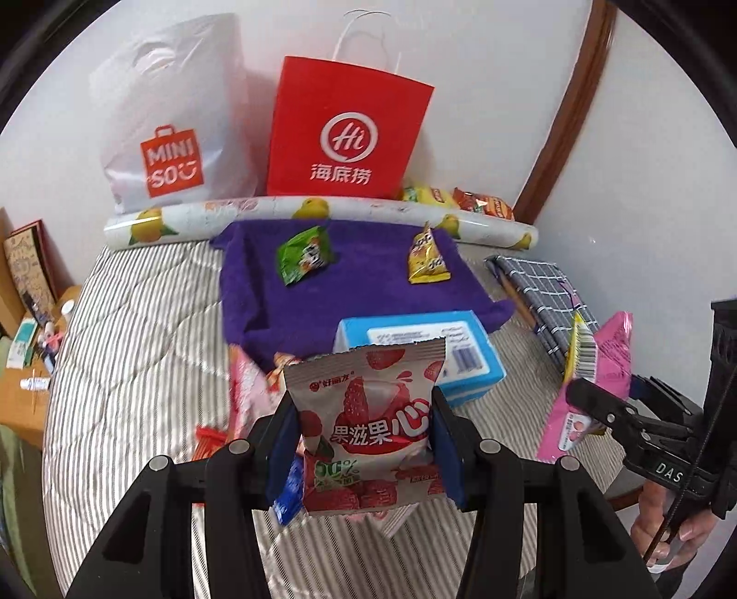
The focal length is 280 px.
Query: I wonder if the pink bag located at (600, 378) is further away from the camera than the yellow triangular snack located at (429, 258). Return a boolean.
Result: false
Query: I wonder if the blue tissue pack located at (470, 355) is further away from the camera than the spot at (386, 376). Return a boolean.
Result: true
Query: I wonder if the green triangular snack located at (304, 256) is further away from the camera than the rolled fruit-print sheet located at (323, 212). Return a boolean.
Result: false
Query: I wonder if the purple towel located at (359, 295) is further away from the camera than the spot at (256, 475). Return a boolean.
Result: true
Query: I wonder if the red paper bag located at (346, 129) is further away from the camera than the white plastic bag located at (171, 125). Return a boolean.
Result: true
